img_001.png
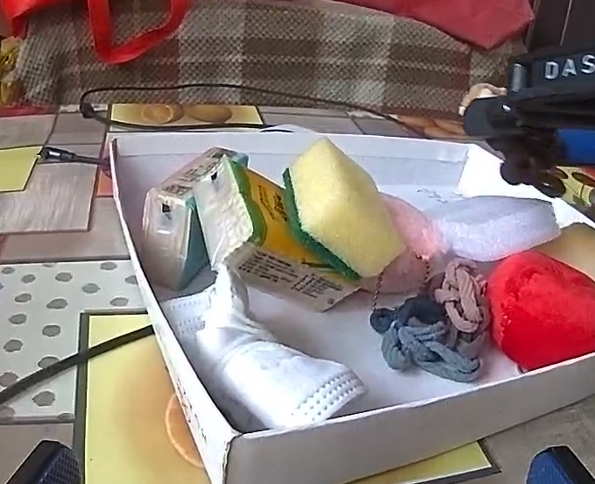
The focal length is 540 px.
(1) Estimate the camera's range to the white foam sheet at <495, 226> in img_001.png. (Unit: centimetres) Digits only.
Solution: 24.9
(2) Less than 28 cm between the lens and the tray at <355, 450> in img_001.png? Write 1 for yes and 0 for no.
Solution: 1
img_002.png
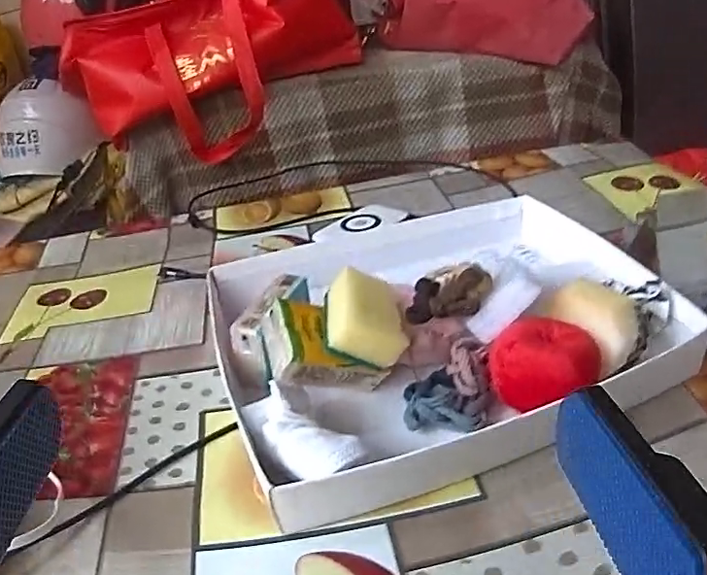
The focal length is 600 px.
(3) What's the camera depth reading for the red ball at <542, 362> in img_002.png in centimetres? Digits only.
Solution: 32.7
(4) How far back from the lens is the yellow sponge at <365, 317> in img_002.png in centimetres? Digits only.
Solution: 34.7
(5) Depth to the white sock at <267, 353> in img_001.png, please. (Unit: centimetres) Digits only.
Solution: 17.9
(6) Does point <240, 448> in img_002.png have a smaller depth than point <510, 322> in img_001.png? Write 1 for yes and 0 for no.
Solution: 0
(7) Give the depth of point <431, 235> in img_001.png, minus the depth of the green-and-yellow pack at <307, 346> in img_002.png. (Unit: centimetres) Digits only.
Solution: -8.8
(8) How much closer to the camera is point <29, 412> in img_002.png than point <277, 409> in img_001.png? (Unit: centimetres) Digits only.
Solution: 6.6
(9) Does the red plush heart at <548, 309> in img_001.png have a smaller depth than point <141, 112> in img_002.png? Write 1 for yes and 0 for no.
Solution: 1
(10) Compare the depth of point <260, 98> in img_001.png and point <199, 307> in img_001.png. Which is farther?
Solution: point <260, 98> in img_001.png
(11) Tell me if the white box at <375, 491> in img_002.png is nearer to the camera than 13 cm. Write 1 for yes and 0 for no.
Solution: 0
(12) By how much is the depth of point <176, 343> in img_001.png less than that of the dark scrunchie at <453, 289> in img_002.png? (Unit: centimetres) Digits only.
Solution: 19.9
